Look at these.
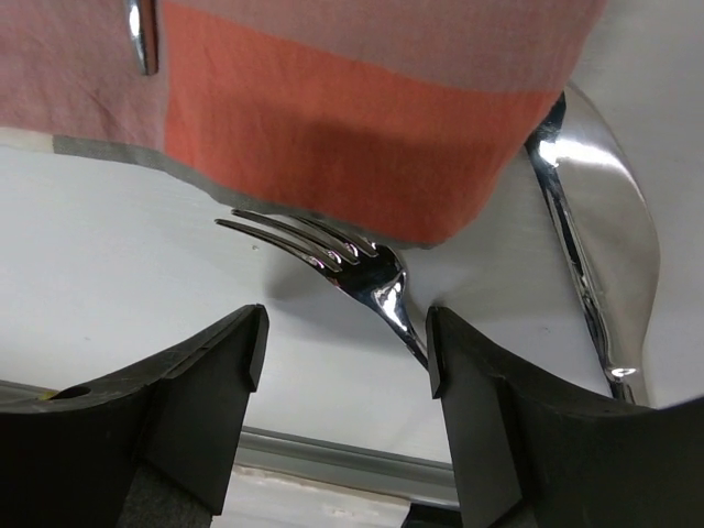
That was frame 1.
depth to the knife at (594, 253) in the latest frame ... 12.0 cm
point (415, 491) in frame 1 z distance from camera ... 25.2 cm
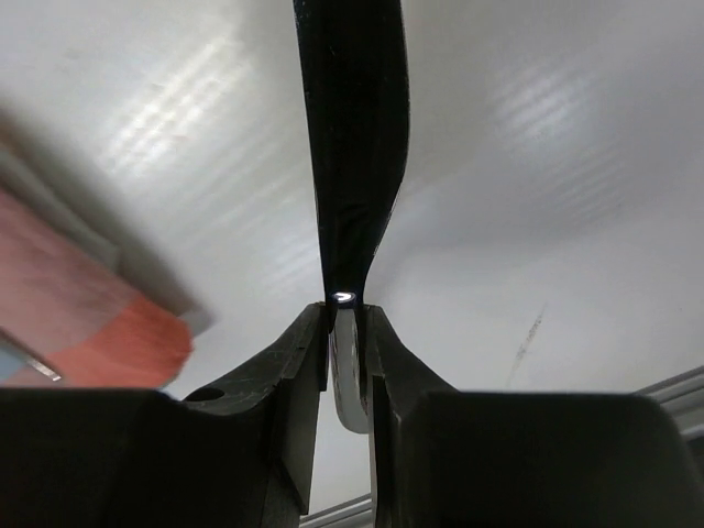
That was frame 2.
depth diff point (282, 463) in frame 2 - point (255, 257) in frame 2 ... -10.5 cm
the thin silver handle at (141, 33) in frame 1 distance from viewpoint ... 9.2 cm
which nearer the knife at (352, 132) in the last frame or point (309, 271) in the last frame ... The knife at (352, 132) in the last frame
